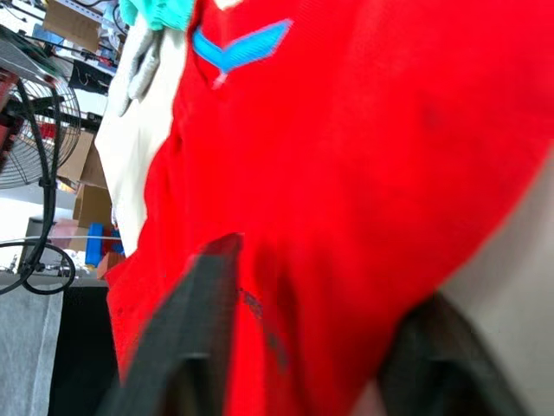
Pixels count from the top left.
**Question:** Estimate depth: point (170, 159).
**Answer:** 0.214 m.

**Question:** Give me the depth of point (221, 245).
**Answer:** 0.085 m.

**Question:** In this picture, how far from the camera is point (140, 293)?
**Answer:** 0.200 m.

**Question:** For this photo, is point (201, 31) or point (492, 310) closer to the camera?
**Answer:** Point (492, 310).

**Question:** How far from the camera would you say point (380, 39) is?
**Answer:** 0.084 m.

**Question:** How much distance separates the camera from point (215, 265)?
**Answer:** 0.075 m.

